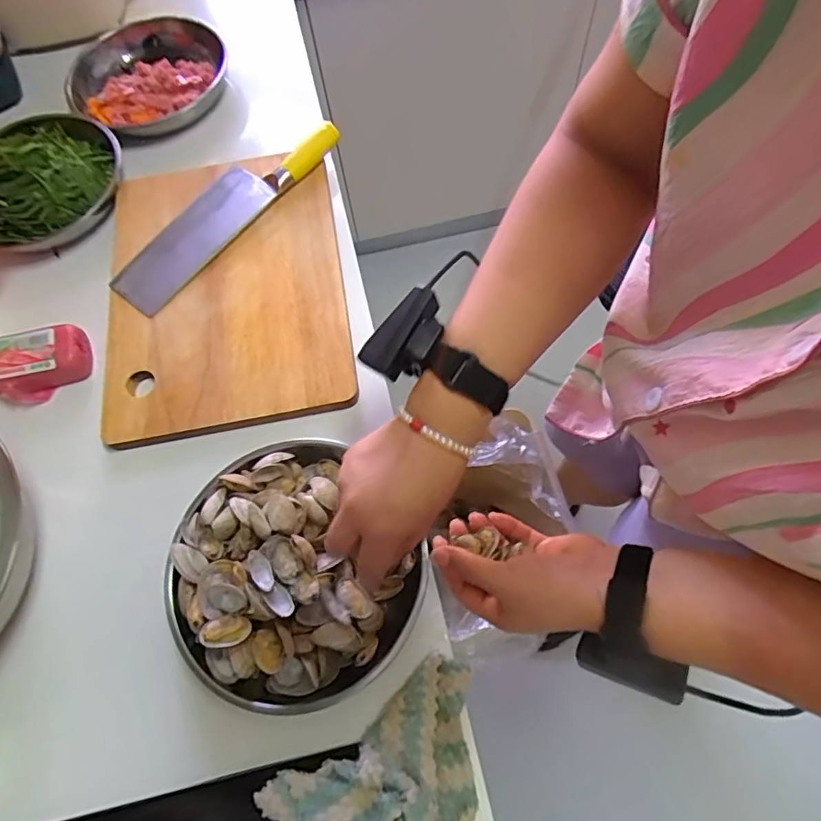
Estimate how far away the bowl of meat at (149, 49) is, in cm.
74.1
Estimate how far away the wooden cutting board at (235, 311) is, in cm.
59.4
